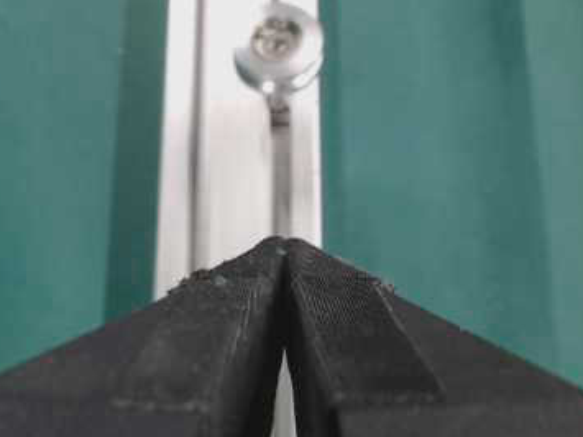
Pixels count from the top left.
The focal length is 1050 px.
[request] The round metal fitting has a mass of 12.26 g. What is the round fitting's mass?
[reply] 12.26 g
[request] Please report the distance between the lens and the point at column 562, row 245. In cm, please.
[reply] 40.1 cm
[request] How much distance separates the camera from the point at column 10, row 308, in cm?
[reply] 38.9 cm
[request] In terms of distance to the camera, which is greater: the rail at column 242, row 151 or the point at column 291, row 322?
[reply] the rail at column 242, row 151
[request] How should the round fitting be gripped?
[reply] Gently and squarely, as its shiny surface may slip.
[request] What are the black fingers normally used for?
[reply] They close together to grasp and hold objects.
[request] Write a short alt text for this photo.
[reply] Dark gripper fingers point toward a silvery strip with a shiny round metal fitting, set against a green surface.
